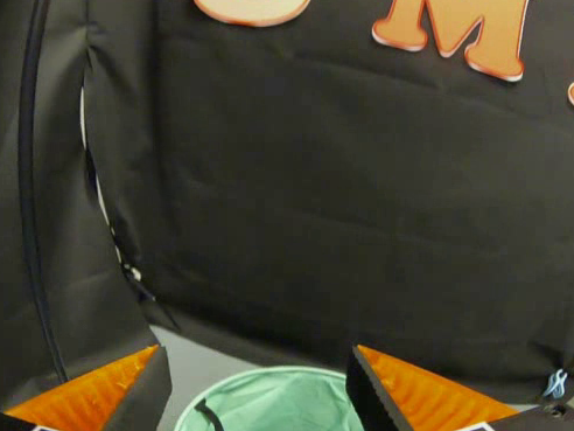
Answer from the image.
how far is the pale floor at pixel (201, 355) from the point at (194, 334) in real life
8.6 cm
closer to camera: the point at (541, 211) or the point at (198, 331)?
the point at (541, 211)
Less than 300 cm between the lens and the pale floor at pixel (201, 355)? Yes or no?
yes
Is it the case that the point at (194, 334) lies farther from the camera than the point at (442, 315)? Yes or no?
yes
